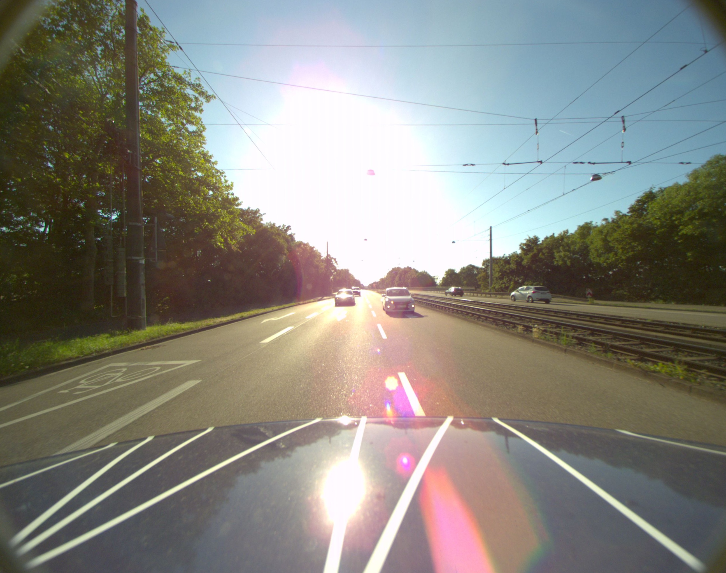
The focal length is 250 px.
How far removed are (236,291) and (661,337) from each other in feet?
82.6

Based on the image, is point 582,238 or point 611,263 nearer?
point 611,263

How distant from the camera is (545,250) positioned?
3293 cm

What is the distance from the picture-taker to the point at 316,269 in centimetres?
4680

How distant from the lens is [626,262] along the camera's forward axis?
21980 mm

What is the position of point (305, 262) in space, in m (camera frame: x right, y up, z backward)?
(-9.29, 4.28, -40.25)

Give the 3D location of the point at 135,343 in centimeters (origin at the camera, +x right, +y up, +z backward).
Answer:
(-679, -162, -758)

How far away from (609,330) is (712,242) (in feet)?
72.7

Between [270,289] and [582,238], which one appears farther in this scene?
[582,238]

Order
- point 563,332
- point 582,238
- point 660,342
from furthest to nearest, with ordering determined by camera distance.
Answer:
point 582,238, point 563,332, point 660,342

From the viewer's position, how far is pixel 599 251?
82.1ft

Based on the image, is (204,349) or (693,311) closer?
(204,349)

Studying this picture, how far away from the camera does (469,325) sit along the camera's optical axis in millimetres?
10013

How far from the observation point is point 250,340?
28.3 ft

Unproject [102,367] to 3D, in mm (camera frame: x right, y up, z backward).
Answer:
(-6116, -1815, -5942)

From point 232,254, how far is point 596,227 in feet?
123

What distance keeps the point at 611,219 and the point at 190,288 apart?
42756 millimetres

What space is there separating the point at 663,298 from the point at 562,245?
1436 cm

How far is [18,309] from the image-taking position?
10100mm

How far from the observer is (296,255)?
126 ft

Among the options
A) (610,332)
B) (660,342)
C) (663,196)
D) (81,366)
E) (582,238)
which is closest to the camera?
(81,366)

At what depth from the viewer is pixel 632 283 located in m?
22.8

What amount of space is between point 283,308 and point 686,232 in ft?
97.1
